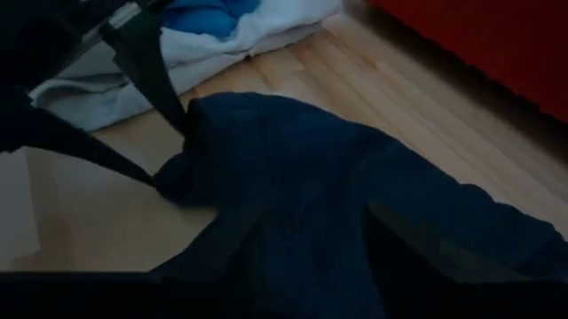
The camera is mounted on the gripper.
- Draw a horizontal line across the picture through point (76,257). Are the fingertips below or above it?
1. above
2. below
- 1
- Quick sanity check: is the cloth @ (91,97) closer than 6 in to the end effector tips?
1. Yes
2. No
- 2
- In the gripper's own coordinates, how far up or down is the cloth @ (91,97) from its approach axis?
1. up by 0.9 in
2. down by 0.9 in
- 1
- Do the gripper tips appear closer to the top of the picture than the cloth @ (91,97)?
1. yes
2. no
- 2
